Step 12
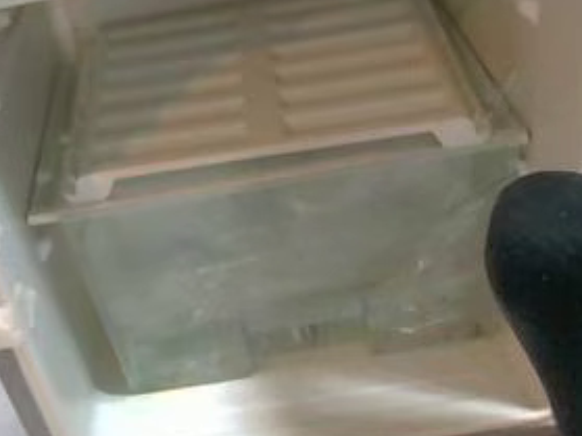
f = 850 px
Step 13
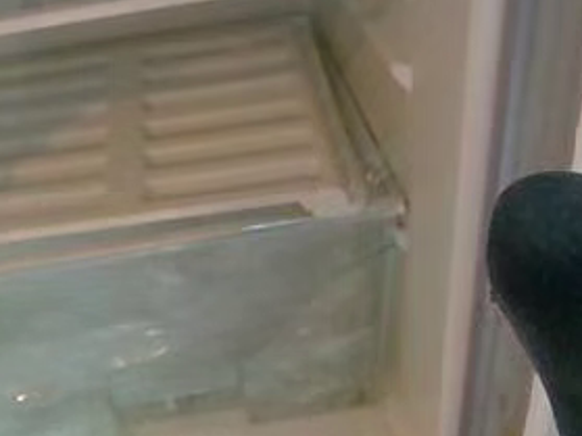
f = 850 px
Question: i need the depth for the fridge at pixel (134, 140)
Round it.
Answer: 25 in

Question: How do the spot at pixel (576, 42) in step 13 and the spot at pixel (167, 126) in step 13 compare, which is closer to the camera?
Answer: the spot at pixel (576, 42) in step 13

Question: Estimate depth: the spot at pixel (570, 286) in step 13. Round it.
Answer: 4 in

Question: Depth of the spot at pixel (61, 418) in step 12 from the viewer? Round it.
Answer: 27 in

